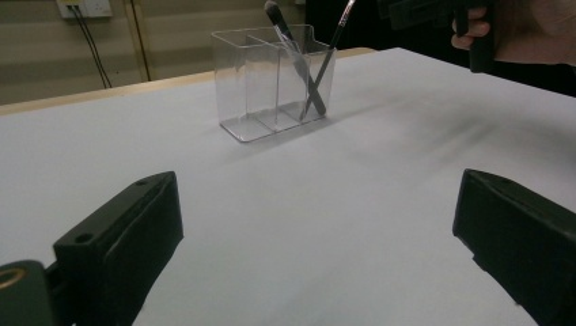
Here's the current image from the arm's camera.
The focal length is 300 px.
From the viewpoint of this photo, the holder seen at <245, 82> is 10.9in away.
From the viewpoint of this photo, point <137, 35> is 51.8in away.
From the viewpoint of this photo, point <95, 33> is 47.6in away.
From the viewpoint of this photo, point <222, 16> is 60.2in away.
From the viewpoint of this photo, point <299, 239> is 8.4in away.
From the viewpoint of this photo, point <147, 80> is 56.3in away.
